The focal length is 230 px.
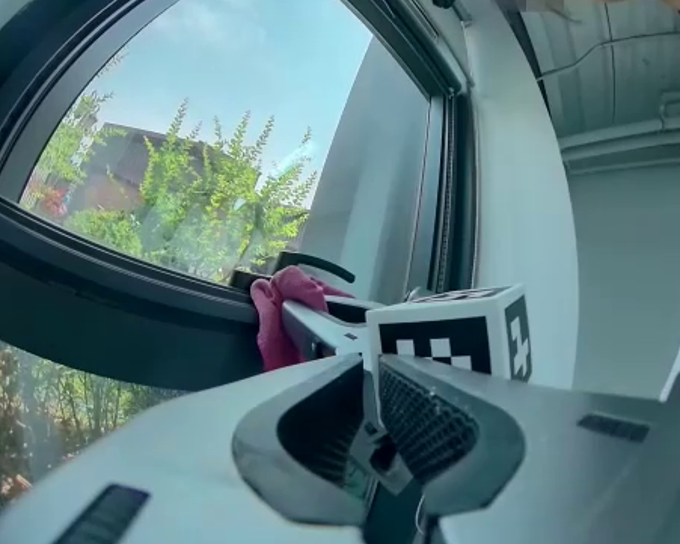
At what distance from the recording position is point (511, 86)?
443mm

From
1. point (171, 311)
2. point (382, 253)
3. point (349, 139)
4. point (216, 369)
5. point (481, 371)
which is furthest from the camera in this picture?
point (349, 139)

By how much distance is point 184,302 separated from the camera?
0.178 meters

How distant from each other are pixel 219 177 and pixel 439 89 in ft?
7.467

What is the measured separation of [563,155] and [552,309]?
1850mm

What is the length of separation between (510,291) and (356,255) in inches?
28.55

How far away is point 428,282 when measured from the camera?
0.475m

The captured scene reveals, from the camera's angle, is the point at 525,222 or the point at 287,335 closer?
the point at 287,335

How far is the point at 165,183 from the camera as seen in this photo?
1.951 meters

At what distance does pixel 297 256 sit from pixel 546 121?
0.690m

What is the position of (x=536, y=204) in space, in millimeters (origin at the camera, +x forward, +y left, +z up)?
(379, -435, 141)

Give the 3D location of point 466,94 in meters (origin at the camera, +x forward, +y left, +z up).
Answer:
(0.542, -0.414, 0.590)

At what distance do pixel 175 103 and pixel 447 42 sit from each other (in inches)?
102.38

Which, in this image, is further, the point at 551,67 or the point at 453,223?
the point at 551,67

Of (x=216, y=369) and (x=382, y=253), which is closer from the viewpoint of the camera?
(x=216, y=369)

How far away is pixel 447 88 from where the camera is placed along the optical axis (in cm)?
53.6

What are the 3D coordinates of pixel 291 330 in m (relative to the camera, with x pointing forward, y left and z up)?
(0.200, 0.043, -0.052)

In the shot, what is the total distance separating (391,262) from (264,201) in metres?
2.118

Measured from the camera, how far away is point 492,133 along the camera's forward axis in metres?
0.489

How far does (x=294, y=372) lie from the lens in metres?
0.094

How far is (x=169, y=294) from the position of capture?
170mm

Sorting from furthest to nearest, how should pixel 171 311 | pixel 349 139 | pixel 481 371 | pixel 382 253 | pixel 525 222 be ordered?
pixel 349 139 → pixel 382 253 → pixel 525 222 → pixel 171 311 → pixel 481 371

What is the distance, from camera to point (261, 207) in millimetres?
2326
